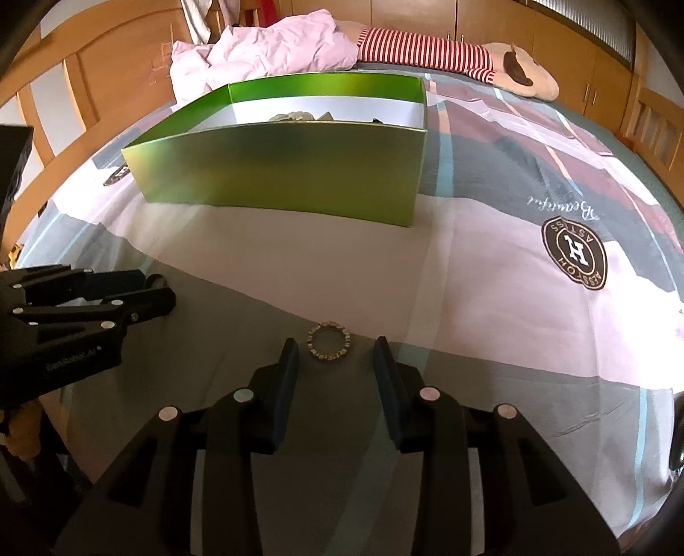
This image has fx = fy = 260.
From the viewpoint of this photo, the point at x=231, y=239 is eighteen centimetres away.
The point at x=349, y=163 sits fifteen centimetres from the camera.
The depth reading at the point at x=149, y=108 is forty-eight centimetres.
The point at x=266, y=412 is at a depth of seven centimetres.
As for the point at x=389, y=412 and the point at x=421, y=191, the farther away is the point at x=421, y=191.
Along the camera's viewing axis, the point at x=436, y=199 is nineteen centimetres out.
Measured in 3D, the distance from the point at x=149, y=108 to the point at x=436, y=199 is seventy-nine centimetres.
